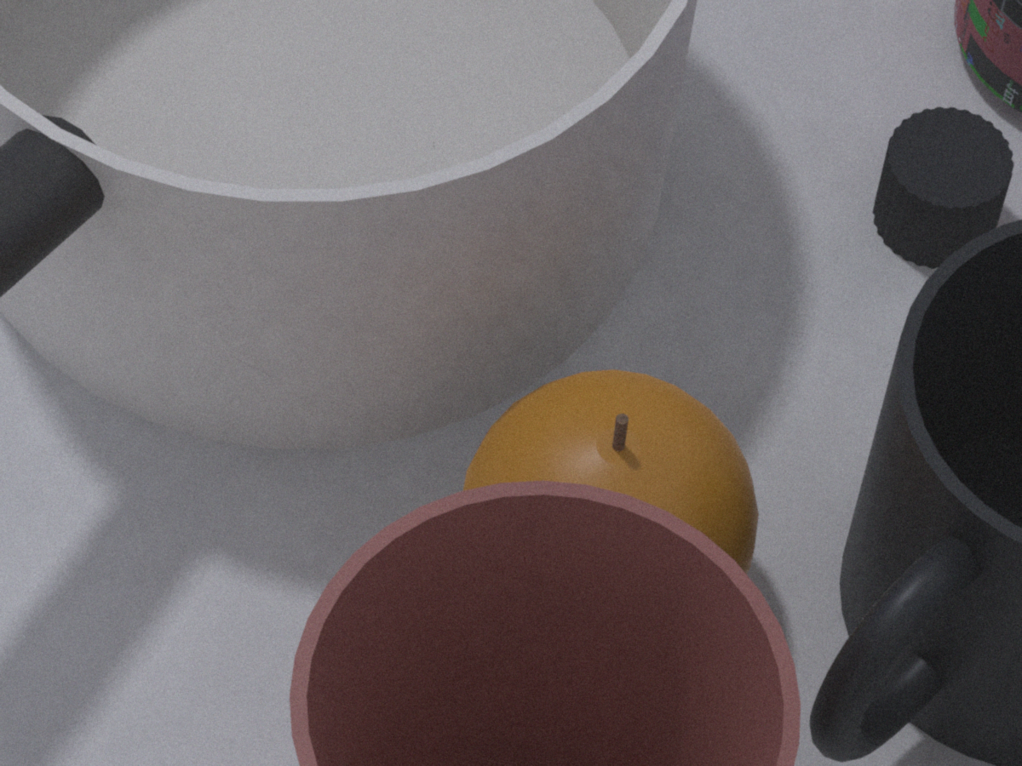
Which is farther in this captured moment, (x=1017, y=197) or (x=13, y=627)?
(x=1017, y=197)

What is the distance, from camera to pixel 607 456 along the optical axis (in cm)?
62.5

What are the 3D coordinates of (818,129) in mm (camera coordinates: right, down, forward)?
(72, -60, 743)

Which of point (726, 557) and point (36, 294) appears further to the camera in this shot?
point (36, 294)

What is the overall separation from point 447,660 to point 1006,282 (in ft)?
0.452

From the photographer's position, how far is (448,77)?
29.20 inches

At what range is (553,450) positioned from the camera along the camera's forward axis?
0.627 metres

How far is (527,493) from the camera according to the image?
577mm

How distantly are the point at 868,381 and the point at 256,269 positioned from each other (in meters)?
0.153

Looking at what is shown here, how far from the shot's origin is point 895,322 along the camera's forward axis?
71.4 cm

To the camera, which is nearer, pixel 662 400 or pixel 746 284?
pixel 662 400

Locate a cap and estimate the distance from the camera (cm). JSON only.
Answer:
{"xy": [941, 184], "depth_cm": 70.6}

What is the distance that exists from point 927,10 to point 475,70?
0.112 meters

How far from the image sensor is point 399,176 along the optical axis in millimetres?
725

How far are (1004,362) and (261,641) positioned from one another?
0.549 ft

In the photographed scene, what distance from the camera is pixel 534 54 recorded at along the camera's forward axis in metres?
0.746

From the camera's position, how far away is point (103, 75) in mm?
737

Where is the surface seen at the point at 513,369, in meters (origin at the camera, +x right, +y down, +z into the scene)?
(0.000, -0.003, 0.688)
